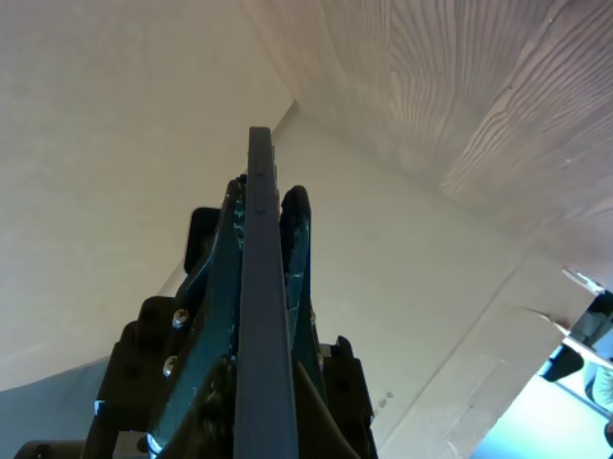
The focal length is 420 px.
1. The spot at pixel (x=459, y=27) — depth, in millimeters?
The camera sees the spot at pixel (x=459, y=27) at a depth of 358 mm.
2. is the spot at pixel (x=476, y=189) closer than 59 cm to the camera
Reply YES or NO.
NO
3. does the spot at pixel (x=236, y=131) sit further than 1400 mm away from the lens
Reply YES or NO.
NO
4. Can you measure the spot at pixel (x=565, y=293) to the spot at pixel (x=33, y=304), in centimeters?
The actual distance between the spot at pixel (x=565, y=293) and the spot at pixel (x=33, y=304) is close to 105.5 cm.
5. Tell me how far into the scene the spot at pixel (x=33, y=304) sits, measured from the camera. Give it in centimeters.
The spot at pixel (x=33, y=304) sits 61.5 cm from the camera.
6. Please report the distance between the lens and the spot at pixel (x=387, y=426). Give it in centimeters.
The distance between the lens and the spot at pixel (x=387, y=426) is 110.5 cm.
